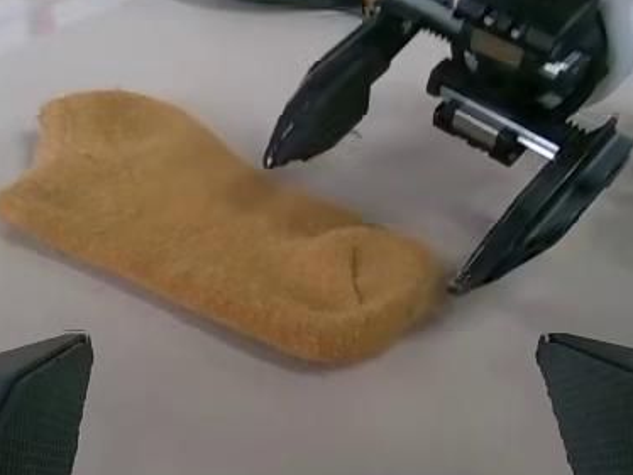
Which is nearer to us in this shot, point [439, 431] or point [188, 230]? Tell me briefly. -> It looks like point [439, 431] is nearer.
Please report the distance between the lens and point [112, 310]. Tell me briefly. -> Close to 19.8 cm.
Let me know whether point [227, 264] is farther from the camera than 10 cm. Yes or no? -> yes
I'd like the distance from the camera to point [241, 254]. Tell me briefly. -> I'd say 21.4 cm.
